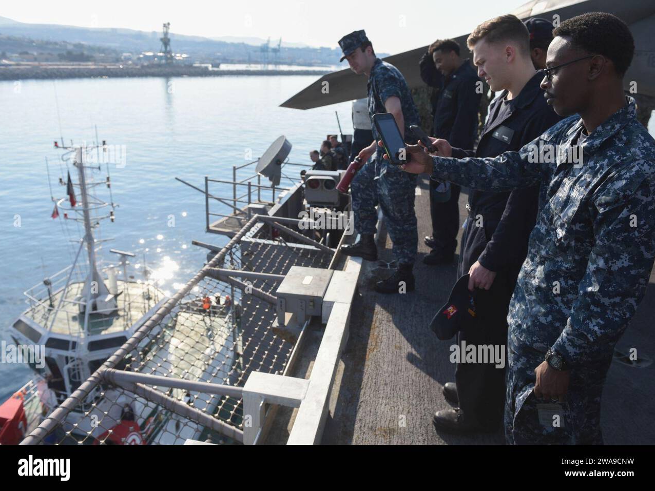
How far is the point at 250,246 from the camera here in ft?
29.7

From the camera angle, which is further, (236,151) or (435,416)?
(236,151)

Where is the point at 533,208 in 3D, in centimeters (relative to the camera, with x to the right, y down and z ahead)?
(108, -19, 252)

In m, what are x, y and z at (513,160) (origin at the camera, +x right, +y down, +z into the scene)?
(0.89, -0.41, 2.31)

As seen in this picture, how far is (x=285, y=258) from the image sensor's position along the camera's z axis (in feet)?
29.5

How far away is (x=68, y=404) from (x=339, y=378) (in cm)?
179

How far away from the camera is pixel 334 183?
899cm

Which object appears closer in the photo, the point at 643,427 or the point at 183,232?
the point at 643,427

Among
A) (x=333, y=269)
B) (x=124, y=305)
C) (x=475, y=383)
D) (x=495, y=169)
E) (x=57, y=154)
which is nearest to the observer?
(x=495, y=169)

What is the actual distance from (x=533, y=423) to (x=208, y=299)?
4558 millimetres

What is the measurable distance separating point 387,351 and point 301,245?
489 cm

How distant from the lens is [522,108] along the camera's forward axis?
8.59 ft

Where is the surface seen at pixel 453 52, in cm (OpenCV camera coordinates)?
(122, -186, 464)

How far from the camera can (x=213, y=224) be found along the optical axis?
15.7 metres

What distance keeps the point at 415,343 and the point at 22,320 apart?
25.1 meters

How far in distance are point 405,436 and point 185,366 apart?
2258 cm

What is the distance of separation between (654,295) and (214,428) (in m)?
4.48

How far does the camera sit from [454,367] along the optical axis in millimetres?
3677

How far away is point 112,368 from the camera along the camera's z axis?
310cm

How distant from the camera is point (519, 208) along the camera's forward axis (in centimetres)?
252

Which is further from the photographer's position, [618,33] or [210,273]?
[210,273]

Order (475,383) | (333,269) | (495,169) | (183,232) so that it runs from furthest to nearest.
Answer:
(183,232), (333,269), (475,383), (495,169)

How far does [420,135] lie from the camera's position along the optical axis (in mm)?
2527
